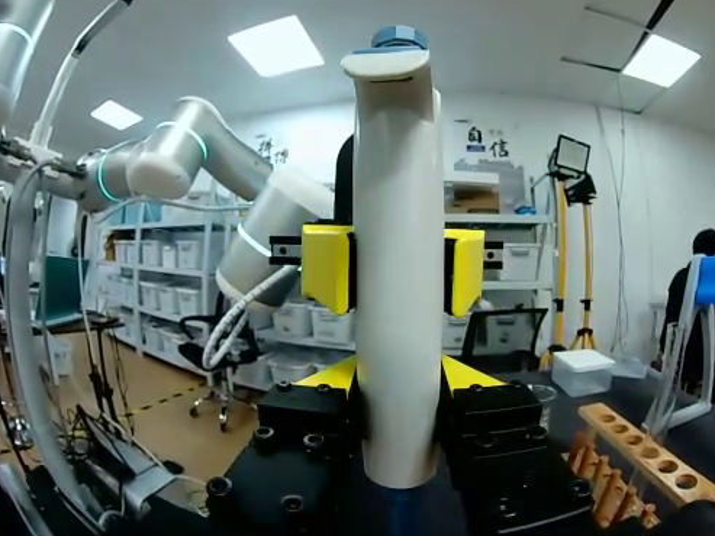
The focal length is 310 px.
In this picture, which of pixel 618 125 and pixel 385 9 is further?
pixel 618 125

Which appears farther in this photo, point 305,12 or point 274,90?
point 274,90

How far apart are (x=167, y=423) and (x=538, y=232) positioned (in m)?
2.910

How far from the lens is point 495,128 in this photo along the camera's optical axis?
87.67 inches

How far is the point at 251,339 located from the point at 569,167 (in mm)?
2237

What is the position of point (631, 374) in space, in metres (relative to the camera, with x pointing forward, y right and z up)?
(0.416, 0.555, -0.241)

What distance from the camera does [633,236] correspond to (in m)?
1.838

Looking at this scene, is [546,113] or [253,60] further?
[546,113]

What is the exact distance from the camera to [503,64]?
70.66 inches

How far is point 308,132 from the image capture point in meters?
2.715

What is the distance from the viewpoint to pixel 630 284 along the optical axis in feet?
6.022

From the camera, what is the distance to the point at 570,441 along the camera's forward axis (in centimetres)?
30.9

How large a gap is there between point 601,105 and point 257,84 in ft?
10.793

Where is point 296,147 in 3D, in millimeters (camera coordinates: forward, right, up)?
(2738, -610, 1140)

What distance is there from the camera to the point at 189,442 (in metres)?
1.354

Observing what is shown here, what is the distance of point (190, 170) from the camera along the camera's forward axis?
0.474 m

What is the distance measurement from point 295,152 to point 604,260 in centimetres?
294.2
